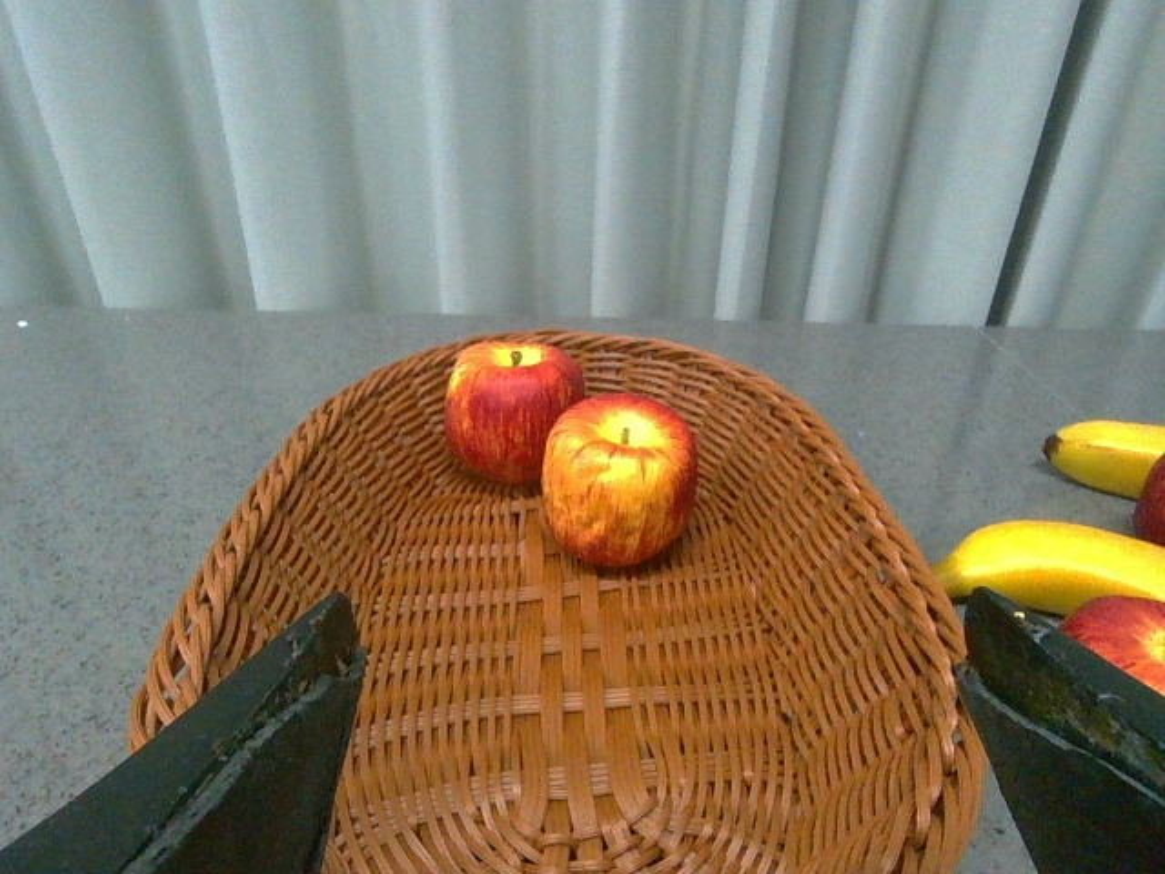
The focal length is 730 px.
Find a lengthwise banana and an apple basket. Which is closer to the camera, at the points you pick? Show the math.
Lengthwise banana: pixel (1111, 456), depth ≈ 39.5 cm
Apple basket: pixel (734, 701), depth ≈ 26.0 cm
Compare the depths: 26.0 < 39.5
Closer: apple basket
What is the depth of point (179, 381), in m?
0.51
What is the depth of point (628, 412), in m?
0.32
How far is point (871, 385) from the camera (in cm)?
53.5
